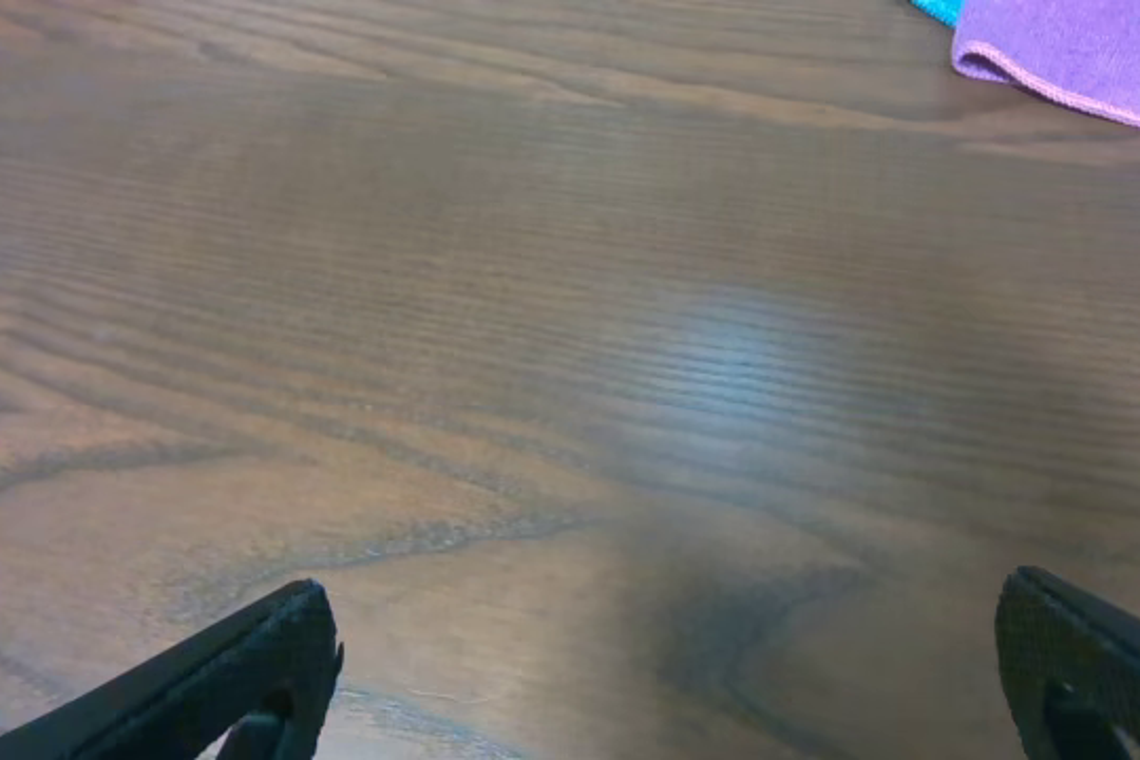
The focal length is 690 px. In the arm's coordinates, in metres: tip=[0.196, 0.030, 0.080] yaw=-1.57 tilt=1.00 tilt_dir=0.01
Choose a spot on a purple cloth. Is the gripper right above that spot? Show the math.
Purple cloth: at (1124, 60)
Where the gripper would land: (655, 711)
Gap right in the image ≈ 0.191 m
Gap up in the image ≈ 0.241 m
Image right, in the arm's axes = (cos(yaw), sin(yaw)) = (cos(-1.57), sin(-1.57)) = (0.001, -1.000)
Image up, in the arm's axes = (-sin(yaw), cos(yaw)) = (1.000, 0.001)
Move = gap right · image right + gap up · image up = 0.191 · (0.001, -1.000) + 0.241 · (1.000, 0.001) = (0.241, -0.191) m
Goal = tip + move = (0.196, 0.030) + (0.241, -0.191) = (0.437, -0.161) m
Length of the move = √(0.241² + (-0.191)²) = 0.308 m
Lined up (within 0.02 m)? 0.308 ≥ 0.02, so no
